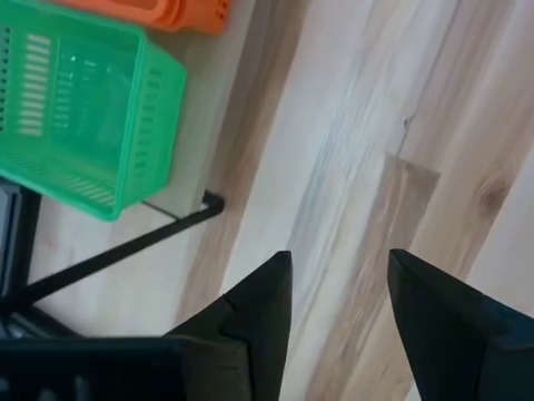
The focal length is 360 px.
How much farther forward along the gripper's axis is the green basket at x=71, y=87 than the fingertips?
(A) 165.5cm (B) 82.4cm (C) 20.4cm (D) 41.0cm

(C)

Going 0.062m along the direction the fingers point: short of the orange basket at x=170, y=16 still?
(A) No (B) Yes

(B)

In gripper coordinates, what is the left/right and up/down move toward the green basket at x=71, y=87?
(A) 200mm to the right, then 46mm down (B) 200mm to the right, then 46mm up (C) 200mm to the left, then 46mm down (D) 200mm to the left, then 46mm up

(D)

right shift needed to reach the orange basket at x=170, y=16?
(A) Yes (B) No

(B)

